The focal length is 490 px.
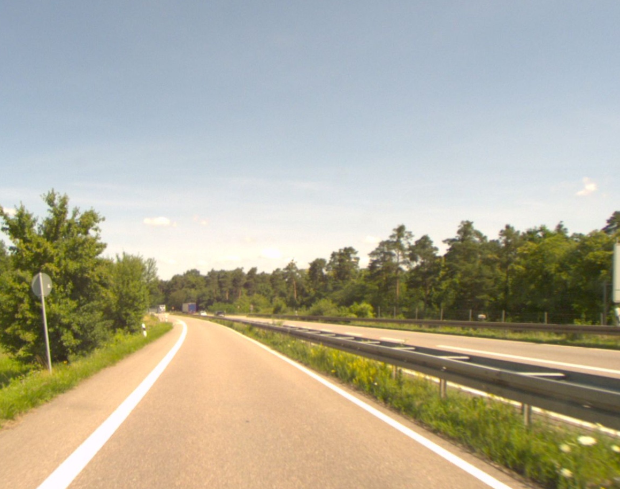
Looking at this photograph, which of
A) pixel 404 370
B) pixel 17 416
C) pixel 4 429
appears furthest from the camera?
pixel 404 370

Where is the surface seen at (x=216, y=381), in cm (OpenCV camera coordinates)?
(-231, 328, 1125)

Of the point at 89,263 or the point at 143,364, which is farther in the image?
the point at 89,263

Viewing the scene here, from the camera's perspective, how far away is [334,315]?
51169mm

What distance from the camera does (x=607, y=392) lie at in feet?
32.6

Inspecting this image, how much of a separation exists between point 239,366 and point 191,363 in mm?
2141

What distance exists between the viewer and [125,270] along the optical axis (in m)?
31.8

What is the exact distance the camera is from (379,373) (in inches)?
410

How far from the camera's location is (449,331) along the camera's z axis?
1117 inches

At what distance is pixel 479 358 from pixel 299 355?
5.36 meters

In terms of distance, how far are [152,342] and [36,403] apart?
59.6 ft

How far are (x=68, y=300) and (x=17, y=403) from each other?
10.1m

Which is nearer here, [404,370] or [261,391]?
[404,370]

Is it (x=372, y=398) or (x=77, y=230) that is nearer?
(x=372, y=398)

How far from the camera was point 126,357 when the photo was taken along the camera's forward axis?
16.7 meters

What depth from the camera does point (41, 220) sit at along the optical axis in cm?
1704

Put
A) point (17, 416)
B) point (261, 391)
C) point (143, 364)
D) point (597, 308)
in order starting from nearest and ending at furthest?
1. point (17, 416)
2. point (261, 391)
3. point (143, 364)
4. point (597, 308)

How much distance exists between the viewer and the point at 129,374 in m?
12.5

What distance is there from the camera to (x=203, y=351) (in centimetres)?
1951

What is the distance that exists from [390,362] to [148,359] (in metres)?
10.7

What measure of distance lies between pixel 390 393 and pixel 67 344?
40.1ft

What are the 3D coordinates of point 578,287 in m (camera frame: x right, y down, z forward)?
(36.66, 6.72, 78.38)

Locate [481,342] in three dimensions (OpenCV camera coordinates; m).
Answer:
(6.97, 4.28, 22.25)
